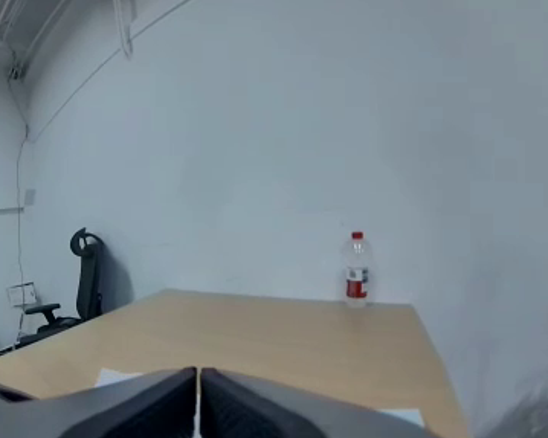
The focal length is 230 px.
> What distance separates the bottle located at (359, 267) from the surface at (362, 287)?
Best guess: 60 mm.
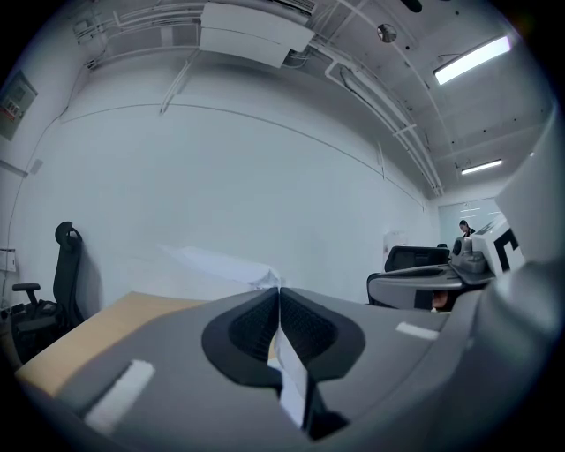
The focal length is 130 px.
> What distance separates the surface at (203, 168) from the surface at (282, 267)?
Best guess: 849 mm.
